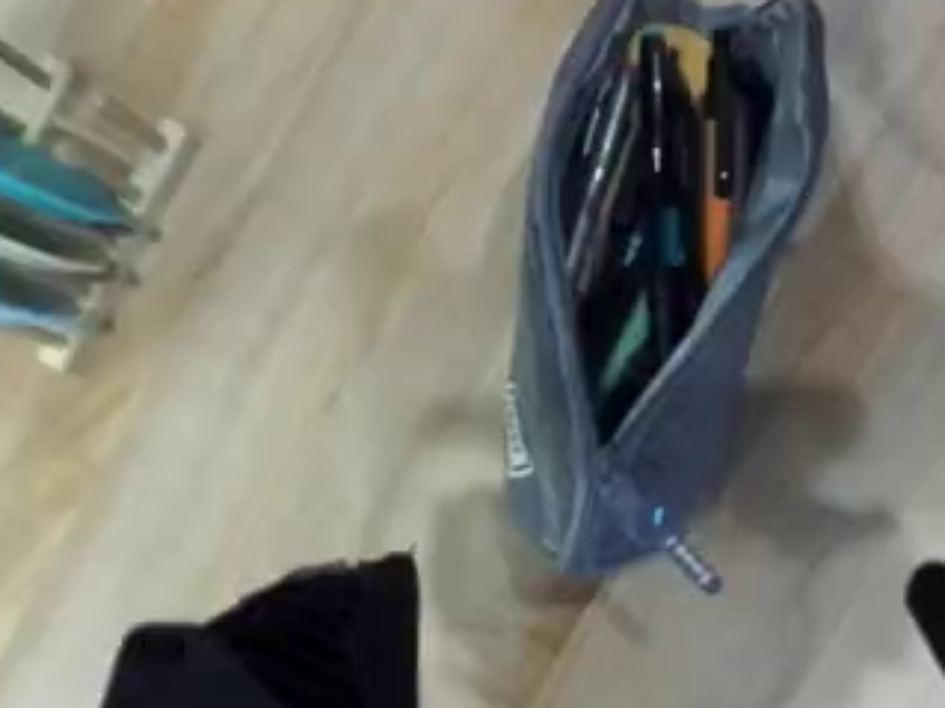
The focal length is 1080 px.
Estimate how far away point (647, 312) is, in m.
0.43
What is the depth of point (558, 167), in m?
0.38
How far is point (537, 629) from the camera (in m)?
0.47
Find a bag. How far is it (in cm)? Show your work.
Pixel: (602, 493)
Endpoints: (526, 253), (761, 300)
Apparent size = sqrt((761 - 526)^2 + (300 - 253)^2) = 240 px
Real size ≈ 8.4 cm
Distance from the camera = focal length * real size / apparent size = 1080 * 8.4 / 240 = 37.8 cm
